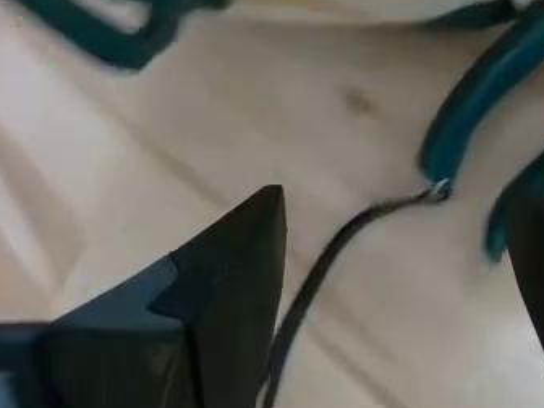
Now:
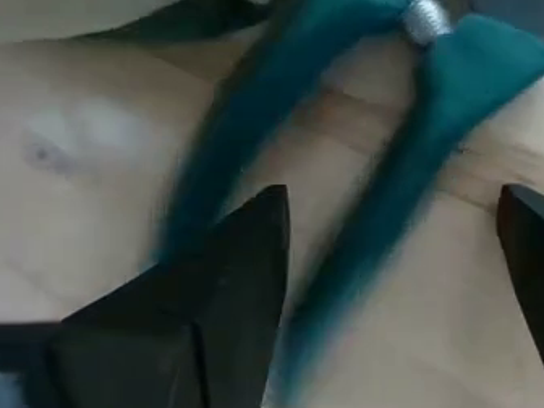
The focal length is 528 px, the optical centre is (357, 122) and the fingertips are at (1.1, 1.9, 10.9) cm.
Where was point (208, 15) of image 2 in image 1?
[481, 13]
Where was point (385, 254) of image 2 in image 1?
out of view
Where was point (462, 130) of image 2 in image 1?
out of view
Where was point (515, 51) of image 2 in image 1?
out of view
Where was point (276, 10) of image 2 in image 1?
[527, 13]
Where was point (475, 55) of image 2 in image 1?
out of view
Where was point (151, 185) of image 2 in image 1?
[423, 124]
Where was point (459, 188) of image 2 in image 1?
out of view
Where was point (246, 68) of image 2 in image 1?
[497, 49]
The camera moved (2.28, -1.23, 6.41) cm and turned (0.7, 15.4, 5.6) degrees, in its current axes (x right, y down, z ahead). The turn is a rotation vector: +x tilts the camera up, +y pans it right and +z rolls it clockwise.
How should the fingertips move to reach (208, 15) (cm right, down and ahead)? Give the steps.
Same point in image 1: (481, 13)
Lens distortion: small
With the camera's turn undone = (481, 13) rotated by (-0.7, -15.4, -5.6) degrees = (326, 18)
Disparity in x = 326 - 208 = 118 px
Pixels from centre = 326 - 357 = -31 px
Depth = (focal length * move right - pixels from centre * move ahead) / disparity = (528 * 2.28 - (-31) * 6.41) / 118 = (1203.84 - (-198.71)) / 118 = 1402.55 / 118 = 11.9 cm
Right of the camera = (x - centre x) * depth / focal length = (208 - 357) * 11.9 / 528 = -3.4 cm
Down from the camera = (y - centre y) * depth / focal length = (15 - 122) * 11.9 / 528 = -2.4 cm
Offset = (right, down, depth) - fingertips = (-3.4, -2.4, 11.9) - (1.1, 1.9, 10.9) = (-4.5, -4.3, 1.0) cm
Would the fingertips close on that exact spot? no
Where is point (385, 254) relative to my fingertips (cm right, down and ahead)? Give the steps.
Same point in image 1: out of view, so can't triangulate
Depth by eye ~ 11.2 cm
Right of the camera = (x - centre x) * depth / focal length = (385 - 357) * 11.2 / 528 = 0.6 cm
Down from the camera = (y - centre y) * depth / focal length = (254 - 122) * 11.2 / 528 = 2.8 cm
Offset = (right, down, depth) - fingertips = (0.6, 2.8, 11.2) - (1.1, 1.9, 10.9) = (-0.5, 0.9, 0.3) cm
Would the fingertips close on that exact spot? yes
